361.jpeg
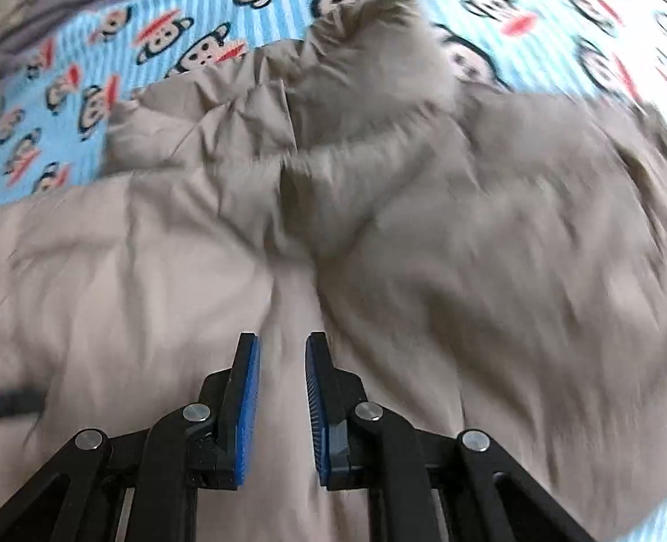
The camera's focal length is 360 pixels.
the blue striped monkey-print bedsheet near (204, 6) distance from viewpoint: 11.5 inches
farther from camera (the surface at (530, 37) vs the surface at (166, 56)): The surface at (166, 56)
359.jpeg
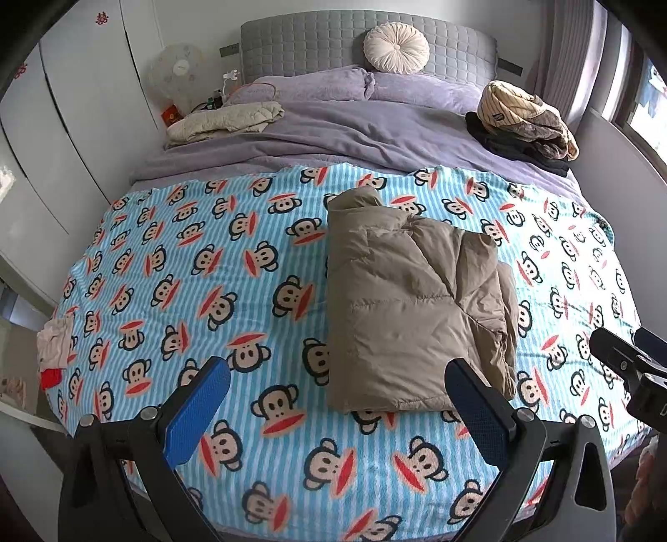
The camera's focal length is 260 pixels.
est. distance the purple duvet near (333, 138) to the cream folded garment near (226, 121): 16.9 inches
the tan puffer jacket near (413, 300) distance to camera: 12.8 inches
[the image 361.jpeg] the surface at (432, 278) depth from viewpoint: 5.1 inches
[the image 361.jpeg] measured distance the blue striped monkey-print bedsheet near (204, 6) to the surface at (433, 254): 14.5 inches
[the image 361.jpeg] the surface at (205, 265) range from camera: 5.9 inches
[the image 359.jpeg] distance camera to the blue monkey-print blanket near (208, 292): 18.3 inches
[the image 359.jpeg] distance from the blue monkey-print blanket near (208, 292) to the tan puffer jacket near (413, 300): 14.9 inches
